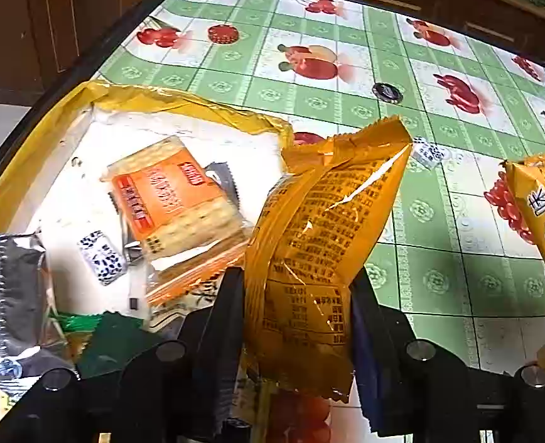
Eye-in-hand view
(1) Where in the image can you see the fruit-print tablecloth?
Solution: [439, 287]
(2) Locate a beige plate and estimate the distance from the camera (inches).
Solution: Not in view
